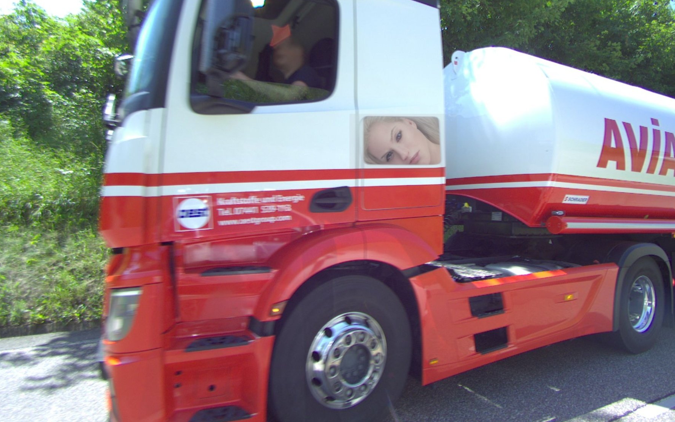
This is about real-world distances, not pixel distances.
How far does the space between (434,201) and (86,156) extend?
694cm

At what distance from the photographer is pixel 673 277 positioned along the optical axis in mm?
4578

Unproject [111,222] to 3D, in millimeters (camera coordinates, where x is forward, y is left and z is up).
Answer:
(6118, 3705, -183)

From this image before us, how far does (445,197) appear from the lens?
2.87 meters

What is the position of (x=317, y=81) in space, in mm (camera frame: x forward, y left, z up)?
(2317, 121, 775)

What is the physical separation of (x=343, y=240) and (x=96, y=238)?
15.8 ft

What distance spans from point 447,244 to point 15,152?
751cm

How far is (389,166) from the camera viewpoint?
2.61 m

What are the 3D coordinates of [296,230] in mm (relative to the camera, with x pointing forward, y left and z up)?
(2331, 254, -117)

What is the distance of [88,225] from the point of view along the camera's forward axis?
5.94 meters

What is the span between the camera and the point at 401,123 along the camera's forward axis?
2.63 meters

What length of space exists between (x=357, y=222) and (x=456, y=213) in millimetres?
908

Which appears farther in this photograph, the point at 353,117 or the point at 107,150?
the point at 107,150

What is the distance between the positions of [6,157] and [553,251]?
833cm

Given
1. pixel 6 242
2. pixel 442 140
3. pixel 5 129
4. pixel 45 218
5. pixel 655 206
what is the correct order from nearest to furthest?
pixel 442 140 < pixel 655 206 < pixel 6 242 < pixel 45 218 < pixel 5 129

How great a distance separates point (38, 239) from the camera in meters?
5.41

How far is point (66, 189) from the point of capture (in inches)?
247

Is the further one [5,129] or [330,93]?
[5,129]

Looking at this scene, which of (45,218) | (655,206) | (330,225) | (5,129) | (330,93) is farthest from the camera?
(5,129)

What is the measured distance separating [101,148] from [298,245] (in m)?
6.71

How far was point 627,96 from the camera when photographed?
173 inches

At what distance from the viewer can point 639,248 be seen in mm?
4159

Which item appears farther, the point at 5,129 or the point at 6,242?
the point at 5,129
